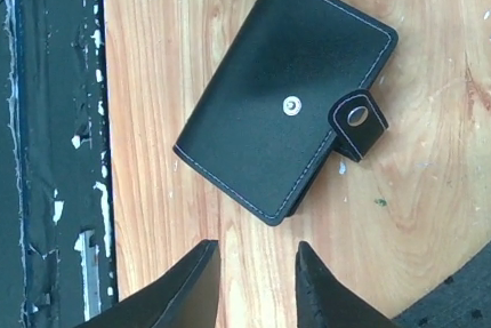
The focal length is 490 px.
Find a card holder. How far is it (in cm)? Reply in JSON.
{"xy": [286, 110], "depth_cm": 23.1}
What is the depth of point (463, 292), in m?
0.217
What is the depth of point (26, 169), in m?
0.311
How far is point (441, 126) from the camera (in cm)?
23.0
